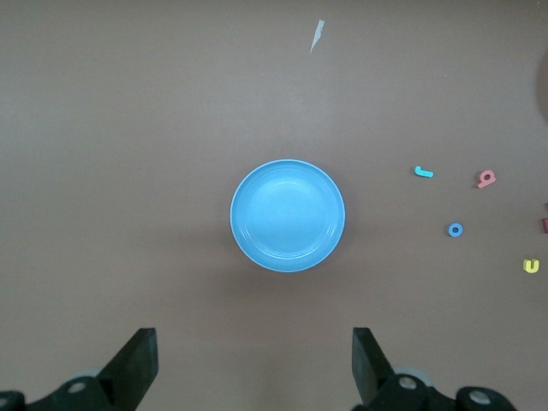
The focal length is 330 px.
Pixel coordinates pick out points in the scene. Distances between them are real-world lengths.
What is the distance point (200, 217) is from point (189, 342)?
245mm

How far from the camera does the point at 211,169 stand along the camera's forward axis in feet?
1.916

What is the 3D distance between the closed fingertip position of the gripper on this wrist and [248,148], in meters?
0.448

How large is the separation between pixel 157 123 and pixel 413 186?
1.512 feet

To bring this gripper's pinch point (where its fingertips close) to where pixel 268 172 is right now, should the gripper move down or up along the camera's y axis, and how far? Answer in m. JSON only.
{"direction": "up", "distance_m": 0.126}

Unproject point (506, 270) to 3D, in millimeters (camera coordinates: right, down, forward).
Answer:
(423, 112, 605)

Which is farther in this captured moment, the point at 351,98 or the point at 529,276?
the point at 529,276

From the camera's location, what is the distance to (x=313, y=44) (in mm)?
550

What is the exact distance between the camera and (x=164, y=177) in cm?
58.7

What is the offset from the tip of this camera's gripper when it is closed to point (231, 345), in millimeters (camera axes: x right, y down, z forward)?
(-76, 199, 469)

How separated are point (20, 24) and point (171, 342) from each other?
0.613m

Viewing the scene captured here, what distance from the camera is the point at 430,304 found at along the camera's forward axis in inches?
24.24

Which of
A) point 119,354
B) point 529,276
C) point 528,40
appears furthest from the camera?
point 529,276

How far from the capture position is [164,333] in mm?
632

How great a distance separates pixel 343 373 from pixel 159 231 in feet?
1.451

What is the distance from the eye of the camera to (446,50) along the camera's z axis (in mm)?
550

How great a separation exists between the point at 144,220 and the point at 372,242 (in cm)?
41.6

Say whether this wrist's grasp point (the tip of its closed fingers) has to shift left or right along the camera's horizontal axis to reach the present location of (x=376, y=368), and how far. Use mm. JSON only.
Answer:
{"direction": "right", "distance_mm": 45}

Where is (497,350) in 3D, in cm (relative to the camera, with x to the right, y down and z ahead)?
(42.2, 27.0, 62.7)

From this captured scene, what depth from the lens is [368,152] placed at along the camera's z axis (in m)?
0.577

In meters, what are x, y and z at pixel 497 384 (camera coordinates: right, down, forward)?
(0.425, 0.339, 0.635)

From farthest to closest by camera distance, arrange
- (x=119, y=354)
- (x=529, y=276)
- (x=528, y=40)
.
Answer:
(x=529, y=276)
(x=528, y=40)
(x=119, y=354)

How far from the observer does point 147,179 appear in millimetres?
588

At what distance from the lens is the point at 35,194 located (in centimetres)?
59.5

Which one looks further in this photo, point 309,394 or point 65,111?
point 309,394

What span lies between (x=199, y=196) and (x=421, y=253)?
41.4cm

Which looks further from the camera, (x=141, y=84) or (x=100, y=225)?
(x=100, y=225)
